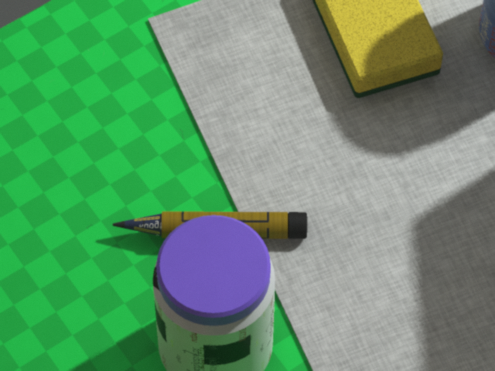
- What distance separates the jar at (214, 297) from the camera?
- 42.1 inches
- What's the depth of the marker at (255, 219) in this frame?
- 47.3 inches
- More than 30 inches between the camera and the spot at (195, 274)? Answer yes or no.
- yes
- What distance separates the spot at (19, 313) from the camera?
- 46.9 inches
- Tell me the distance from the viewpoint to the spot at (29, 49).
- 50.6 inches
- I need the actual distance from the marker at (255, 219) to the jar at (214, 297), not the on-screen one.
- 5.5 inches
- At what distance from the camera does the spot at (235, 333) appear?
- 42.7 inches
